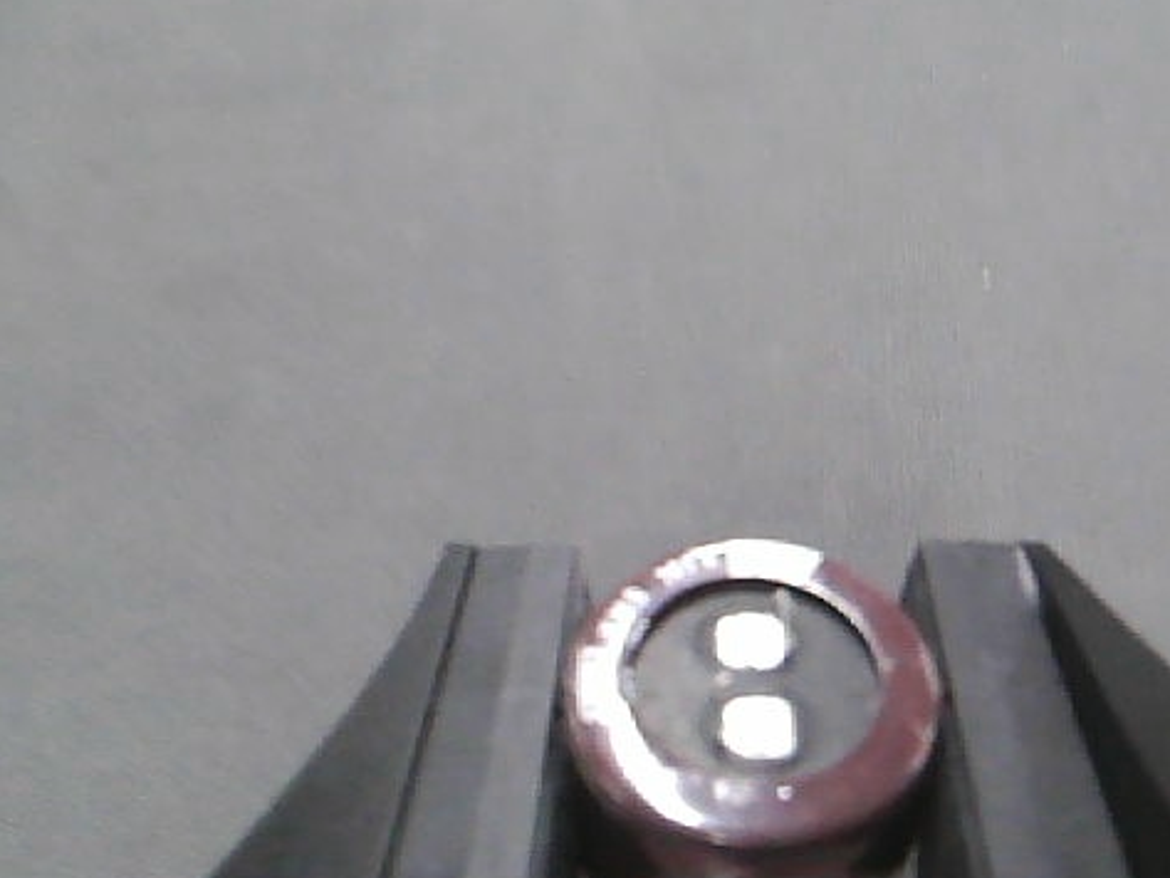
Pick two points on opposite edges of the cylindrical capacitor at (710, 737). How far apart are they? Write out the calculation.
True size ≈ 2.5 cm
Edges: (570, 737), (933, 737)
Size in pixels = 933 − 570 = 363 px
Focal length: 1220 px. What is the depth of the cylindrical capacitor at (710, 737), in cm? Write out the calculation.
Depth = focal length × true size ÷ size in pixels = 1220 × 2.5 ÷ 363 = 8.4 cm
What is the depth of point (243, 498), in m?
0.422
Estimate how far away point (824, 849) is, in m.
0.081
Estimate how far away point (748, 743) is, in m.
0.085
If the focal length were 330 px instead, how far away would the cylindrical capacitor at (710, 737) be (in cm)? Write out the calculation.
Depth = focal length × true size ÷ size in pixels = 330 × 2.5 ÷ 363 = 2.3 cm
